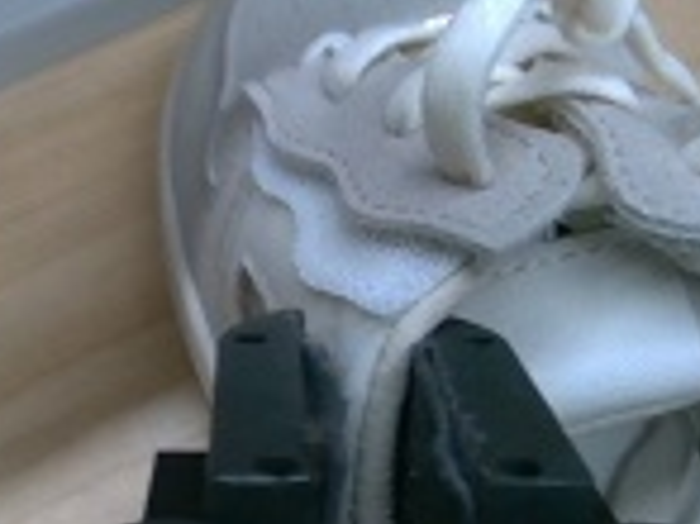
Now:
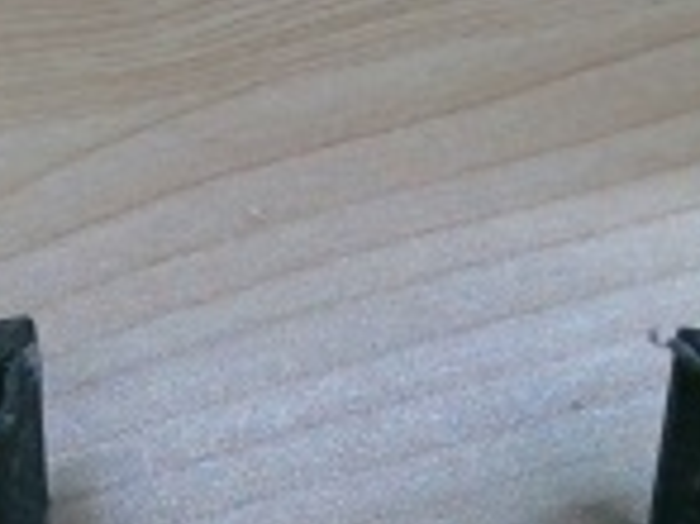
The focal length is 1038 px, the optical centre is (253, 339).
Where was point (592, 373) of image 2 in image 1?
out of view
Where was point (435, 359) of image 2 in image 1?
out of view
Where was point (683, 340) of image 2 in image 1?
on the gripper
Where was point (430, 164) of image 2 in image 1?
out of view
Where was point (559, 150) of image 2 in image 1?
out of view
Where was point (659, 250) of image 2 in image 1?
out of view
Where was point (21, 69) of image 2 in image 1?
out of view
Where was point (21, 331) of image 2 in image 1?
on the gripper
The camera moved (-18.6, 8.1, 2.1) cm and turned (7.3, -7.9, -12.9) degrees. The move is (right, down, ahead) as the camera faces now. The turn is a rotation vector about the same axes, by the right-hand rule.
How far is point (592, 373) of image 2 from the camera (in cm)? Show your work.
Match in image 1: out of view, so can't triangulate
Depth by eye ≈ 11.7 cm
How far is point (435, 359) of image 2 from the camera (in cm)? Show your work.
Match in image 1: out of view, so can't triangulate
Depth by eye ≈ 11.8 cm
